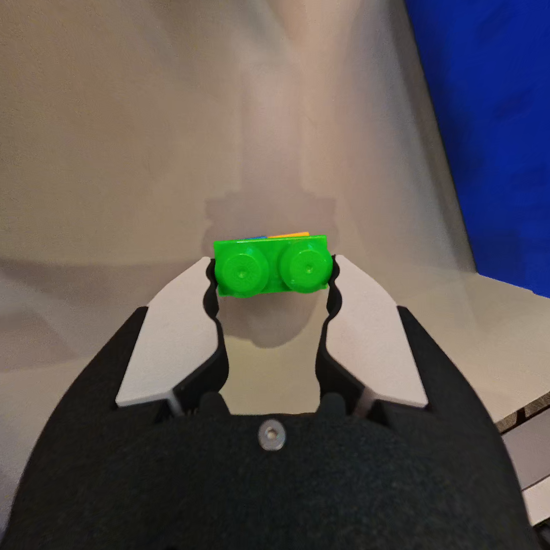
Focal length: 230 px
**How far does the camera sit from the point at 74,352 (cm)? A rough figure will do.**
I'd estimate 21 centimetres.

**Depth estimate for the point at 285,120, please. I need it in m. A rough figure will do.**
Roughly 0.19 metres from the viewpoint.

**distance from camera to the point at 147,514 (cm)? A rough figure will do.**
I'd estimate 4 centimetres.

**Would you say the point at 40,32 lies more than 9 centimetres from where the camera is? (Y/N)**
Y

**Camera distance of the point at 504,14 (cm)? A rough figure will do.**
I'd estimate 12 centimetres.

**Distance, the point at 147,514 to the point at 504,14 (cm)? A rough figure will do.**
About 25 centimetres apart.

